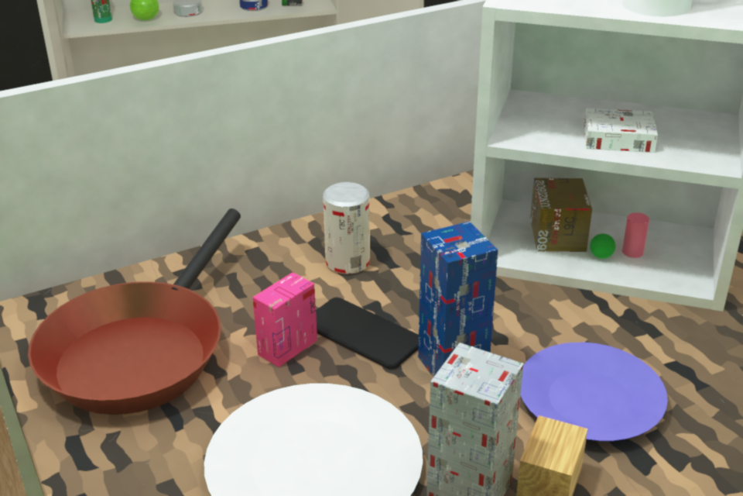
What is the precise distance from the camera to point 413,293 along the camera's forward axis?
139.5cm

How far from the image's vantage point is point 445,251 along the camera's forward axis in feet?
3.727

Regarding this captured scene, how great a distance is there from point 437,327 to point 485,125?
0.293 m

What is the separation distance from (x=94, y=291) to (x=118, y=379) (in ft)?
0.495

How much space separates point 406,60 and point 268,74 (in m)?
0.240

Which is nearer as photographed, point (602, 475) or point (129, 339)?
point (602, 475)

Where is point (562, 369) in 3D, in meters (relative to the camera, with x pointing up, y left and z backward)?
(-0.154, -0.242, -1.243)

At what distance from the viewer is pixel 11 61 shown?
3261 mm

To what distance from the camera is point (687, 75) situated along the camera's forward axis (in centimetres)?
138.8

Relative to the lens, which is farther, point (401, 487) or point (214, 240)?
point (214, 240)

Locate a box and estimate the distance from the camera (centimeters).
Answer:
(285,318), 123.3 centimeters

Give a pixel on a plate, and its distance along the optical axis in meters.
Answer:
[594,390], 1.215 meters

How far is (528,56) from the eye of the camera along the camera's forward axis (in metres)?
1.440

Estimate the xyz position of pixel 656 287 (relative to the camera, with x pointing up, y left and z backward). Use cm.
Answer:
(-5.5, -40.0, -137.6)

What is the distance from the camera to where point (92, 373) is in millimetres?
1248

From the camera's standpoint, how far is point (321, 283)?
55.79 inches

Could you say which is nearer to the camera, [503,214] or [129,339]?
[129,339]

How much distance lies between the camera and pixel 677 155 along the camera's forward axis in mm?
1296

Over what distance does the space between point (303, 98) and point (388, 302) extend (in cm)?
36.2
